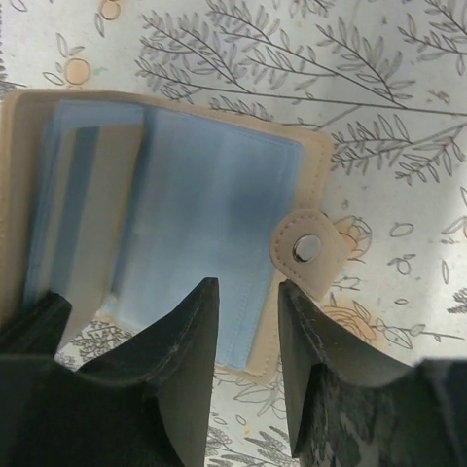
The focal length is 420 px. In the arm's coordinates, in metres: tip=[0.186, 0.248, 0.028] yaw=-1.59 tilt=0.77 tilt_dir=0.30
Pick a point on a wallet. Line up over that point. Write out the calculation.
Wallet: at (159, 190)
Where the gripper would land: (265, 275)
Offset right in the image ≈ -0.045 m
Offset up in the image ≈ 0.034 m
Image right, in the arm's axes = (cos(yaw), sin(yaw)) = (cos(-1.59), sin(-1.59)) = (-0.019, -1.000)
Image up, in the arm's axes = (-sin(yaw), cos(yaw)) = (1.000, -0.019)
Move = offset right · image right + offset up · image up = -0.045 · (-0.019, -1.000) + 0.034 · (1.000, -0.019) = (0.035, 0.044) m
Target = tip + move = (0.186, 0.248) + (0.035, 0.044) = (0.221, 0.292) m
Distance to move = √(0.035² + 0.044²) = 0.056 m
Lined up before the move (within 0.02 m)? 0.056 ≥ 0.02, so no
